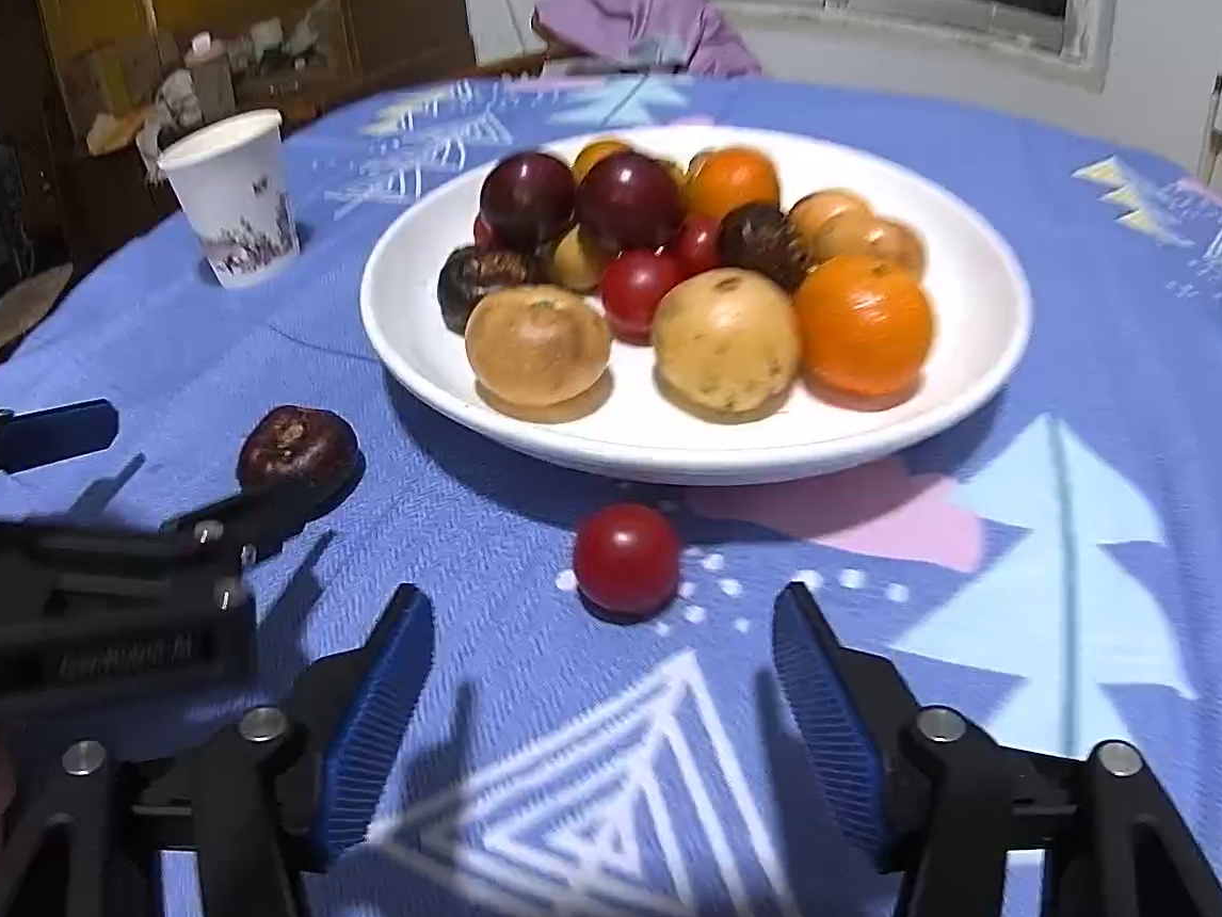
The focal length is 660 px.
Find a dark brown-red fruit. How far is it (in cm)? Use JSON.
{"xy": [299, 448], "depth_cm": 18.7}
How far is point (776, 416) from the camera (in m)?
0.20
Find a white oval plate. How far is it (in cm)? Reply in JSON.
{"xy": [976, 299], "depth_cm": 22.2}
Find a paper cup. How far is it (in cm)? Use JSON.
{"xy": [235, 197], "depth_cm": 28.3}
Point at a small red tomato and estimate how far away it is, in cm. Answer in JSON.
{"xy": [626, 560], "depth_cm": 15.1}
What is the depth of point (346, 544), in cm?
18.6
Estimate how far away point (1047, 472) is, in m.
0.18
